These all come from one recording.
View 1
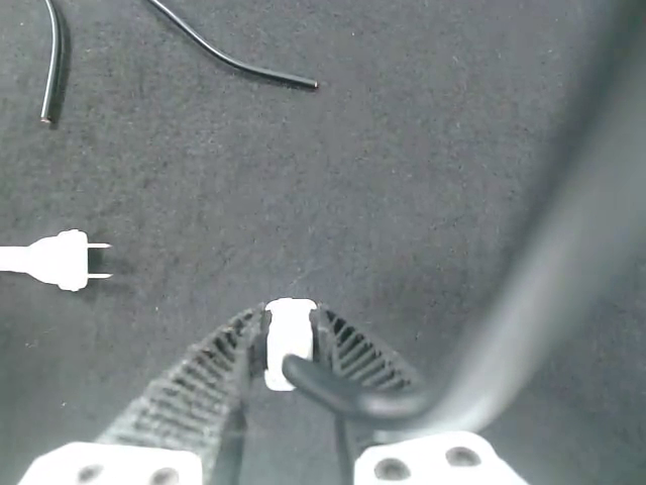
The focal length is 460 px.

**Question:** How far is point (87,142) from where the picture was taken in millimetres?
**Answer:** About 204 millimeters.

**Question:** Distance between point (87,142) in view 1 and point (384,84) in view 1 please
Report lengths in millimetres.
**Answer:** About 137 millimeters.

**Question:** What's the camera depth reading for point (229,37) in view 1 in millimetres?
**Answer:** About 216 millimeters.

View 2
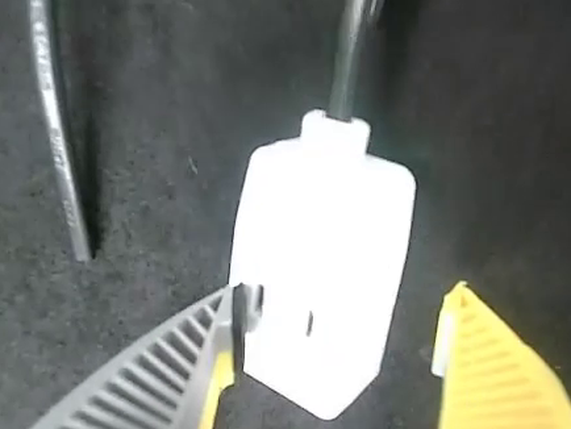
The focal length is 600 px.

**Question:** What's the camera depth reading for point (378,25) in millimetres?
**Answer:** About 116 millimeters.

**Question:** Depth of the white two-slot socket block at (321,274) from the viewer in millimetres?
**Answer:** About 107 millimeters.

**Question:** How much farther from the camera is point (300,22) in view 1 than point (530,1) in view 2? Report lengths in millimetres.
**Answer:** 104 millimeters.

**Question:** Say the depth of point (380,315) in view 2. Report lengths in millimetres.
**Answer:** About 113 millimeters.

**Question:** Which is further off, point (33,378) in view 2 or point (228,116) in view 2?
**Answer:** Point (33,378) in view 2.

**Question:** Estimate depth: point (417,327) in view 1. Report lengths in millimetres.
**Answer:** About 192 millimeters.

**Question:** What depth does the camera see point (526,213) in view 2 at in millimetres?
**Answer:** About 130 millimeters.

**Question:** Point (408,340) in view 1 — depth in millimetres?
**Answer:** About 191 millimeters.

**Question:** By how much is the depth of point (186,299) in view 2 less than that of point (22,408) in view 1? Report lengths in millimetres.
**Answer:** 45 millimeters.

